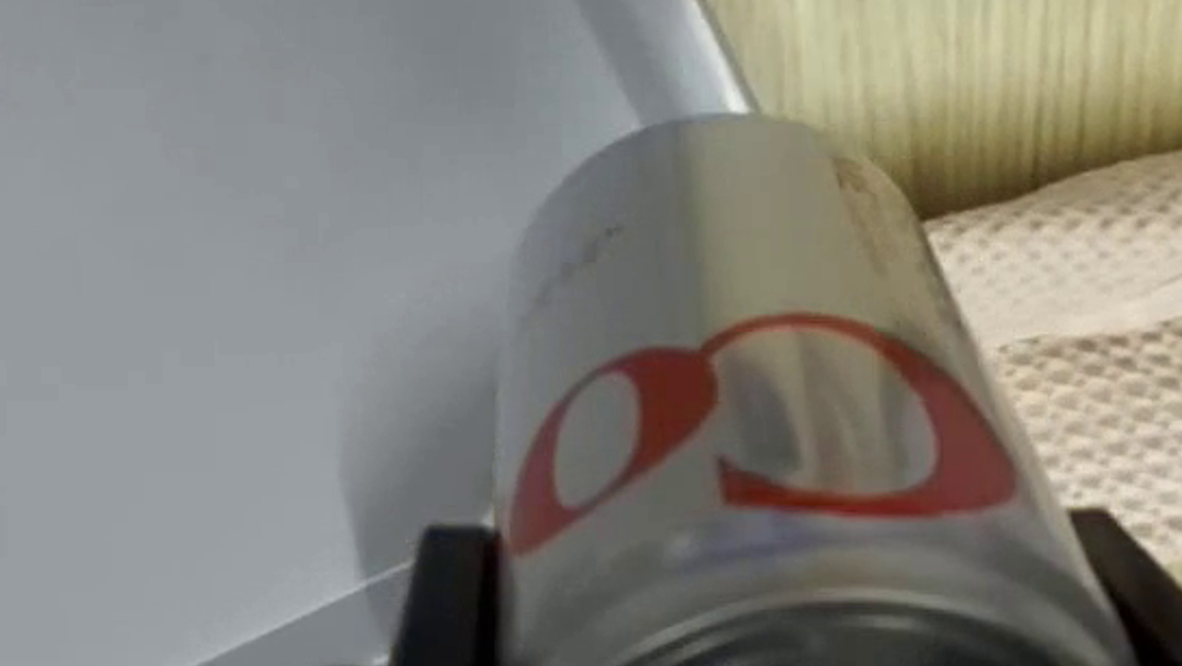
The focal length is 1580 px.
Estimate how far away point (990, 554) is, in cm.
13.0
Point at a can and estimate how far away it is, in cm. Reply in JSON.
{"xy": [818, 662], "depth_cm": 12.8}
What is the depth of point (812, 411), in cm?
14.4
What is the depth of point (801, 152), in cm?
19.2
